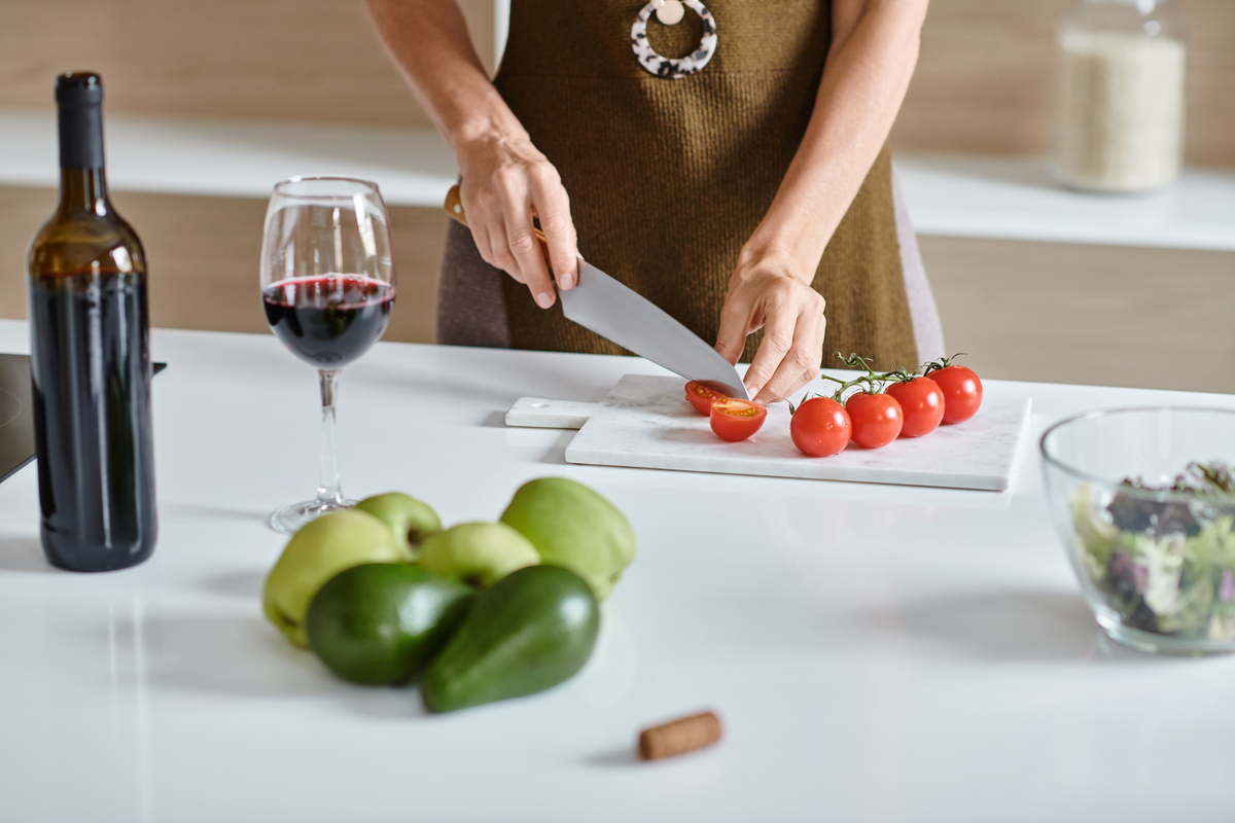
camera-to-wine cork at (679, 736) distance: 40.0 inches
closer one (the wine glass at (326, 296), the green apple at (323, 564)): the green apple
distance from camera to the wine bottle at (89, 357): 44.8 inches
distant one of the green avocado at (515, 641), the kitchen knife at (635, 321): the kitchen knife
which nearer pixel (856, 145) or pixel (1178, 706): pixel (1178, 706)
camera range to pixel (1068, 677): 43.2 inches
